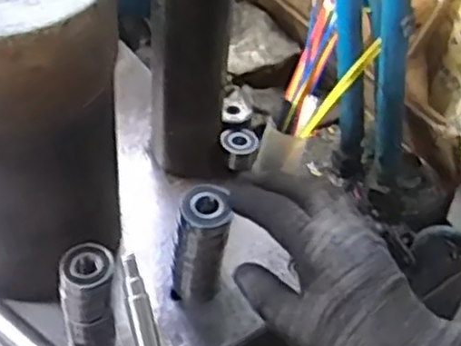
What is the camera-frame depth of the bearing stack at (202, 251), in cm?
52.4
